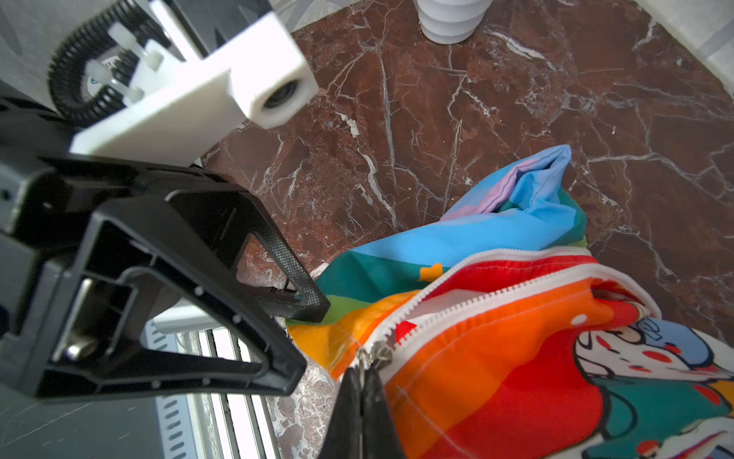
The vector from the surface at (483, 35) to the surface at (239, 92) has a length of 0.46 meters.
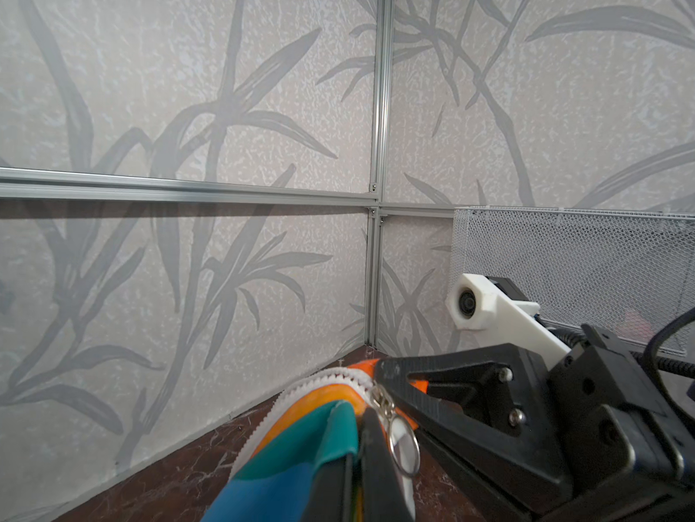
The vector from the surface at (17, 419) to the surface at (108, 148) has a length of 0.33 meters.
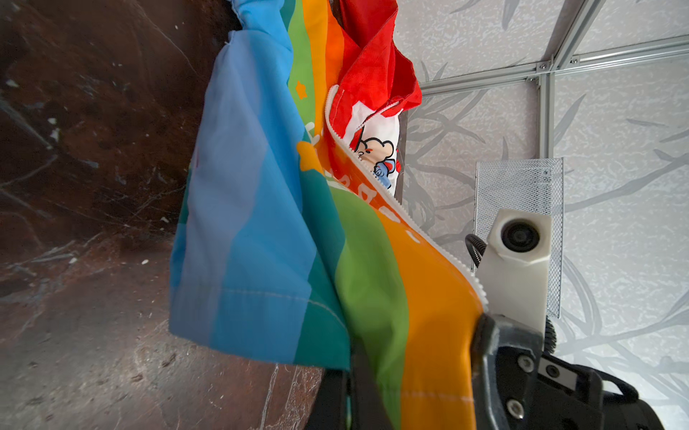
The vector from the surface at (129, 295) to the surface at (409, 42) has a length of 0.75 meters.
